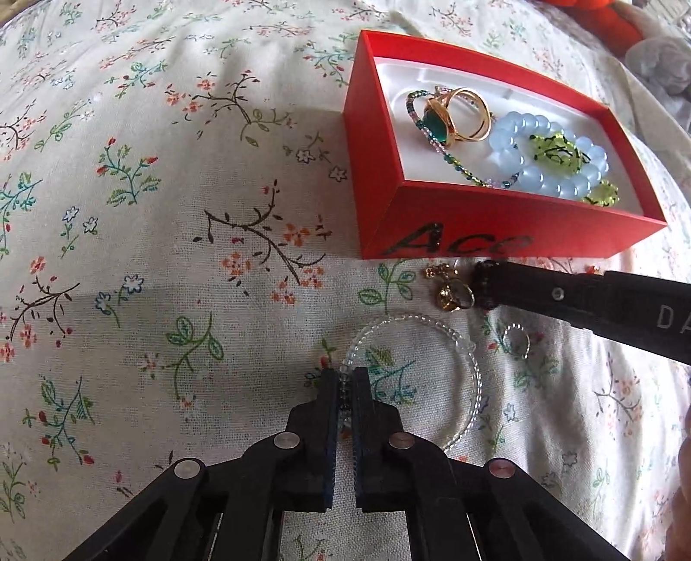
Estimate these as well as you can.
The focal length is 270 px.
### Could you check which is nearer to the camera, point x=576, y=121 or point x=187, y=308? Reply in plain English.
Of point x=576, y=121 and point x=187, y=308, the camera is closer to point x=187, y=308.

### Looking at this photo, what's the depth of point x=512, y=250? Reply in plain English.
Point x=512, y=250 sits 140 millimeters from the camera.

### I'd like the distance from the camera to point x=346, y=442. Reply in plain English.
Point x=346, y=442 has a depth from the camera of 109 millimeters.

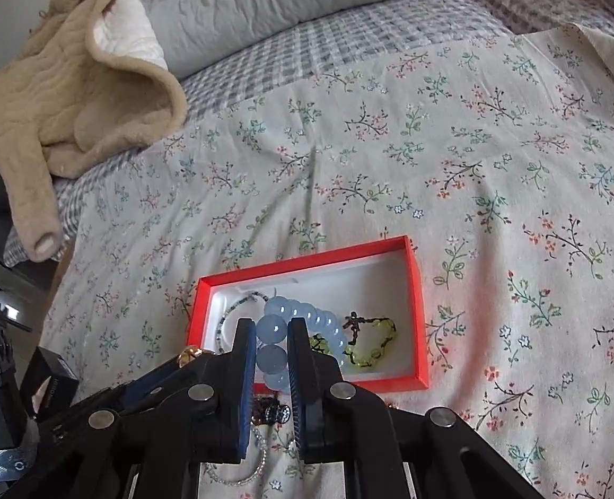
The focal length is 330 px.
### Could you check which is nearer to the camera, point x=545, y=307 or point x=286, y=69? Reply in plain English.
Of point x=545, y=307 and point x=286, y=69, the camera is closer to point x=545, y=307.

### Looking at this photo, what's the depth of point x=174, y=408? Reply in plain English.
Point x=174, y=408 sits 69 millimeters from the camera.

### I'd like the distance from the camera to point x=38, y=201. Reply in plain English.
Point x=38, y=201 has a depth from the camera of 684 millimeters.

